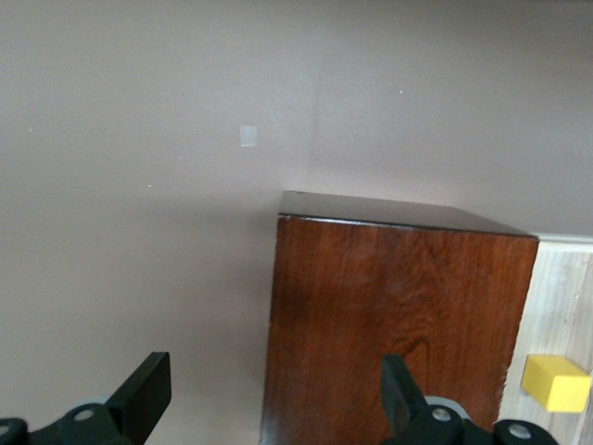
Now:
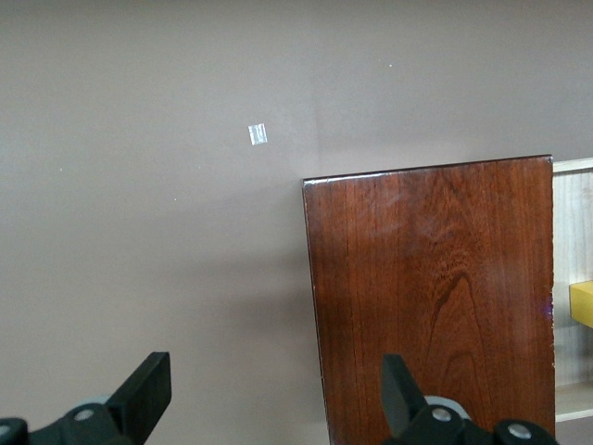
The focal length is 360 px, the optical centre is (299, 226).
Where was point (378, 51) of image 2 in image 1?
[392, 74]
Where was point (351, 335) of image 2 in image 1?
[298, 378]
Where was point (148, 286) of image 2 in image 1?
[107, 269]
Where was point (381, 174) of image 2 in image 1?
[361, 224]
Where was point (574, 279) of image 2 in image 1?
[533, 351]
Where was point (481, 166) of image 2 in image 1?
[466, 236]
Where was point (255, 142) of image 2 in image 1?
[244, 143]
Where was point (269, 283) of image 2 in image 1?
[232, 289]
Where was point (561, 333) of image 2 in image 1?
[508, 398]
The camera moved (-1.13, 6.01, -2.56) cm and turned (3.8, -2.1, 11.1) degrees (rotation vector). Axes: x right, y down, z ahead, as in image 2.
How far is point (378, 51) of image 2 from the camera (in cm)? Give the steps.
In image 1: (392, 74)
Lens distortion: small
Without the rotation = (392, 74) rotated by (-3.8, 2.1, -11.1) degrees = (375, 84)
Disparity in y = 84 - 51 = 33 px
Pixels from centre = 84 - 226 = -142 px
Depth = (focal length × move down - pixels from centre × move ahead) / disparity = (360 × 6.01 - (-142) × (-2.56)) / 33 = (2163.6 - 363.52) / 33 = 1800.08 / 33 = 54.5 cm
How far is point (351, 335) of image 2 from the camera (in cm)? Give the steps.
In image 1: (298, 378)
Lens distortion: small
Without the rotation = (298, 378) rotated by (-3.8, 2.1, -11.1) degrees = (344, 403)
Disparity in y = 403 - 335 = 68 px
Pixels from centre = 403 - 226 = 177 px
Depth = (focal length × move down - pixels from centre × move ahead) / disparity = (360 × 6.01 - 177 × (-2.56)) / 68 = (2163.6 - (-453.12)) / 68 = 2616.72 / 68 = 38.5 cm
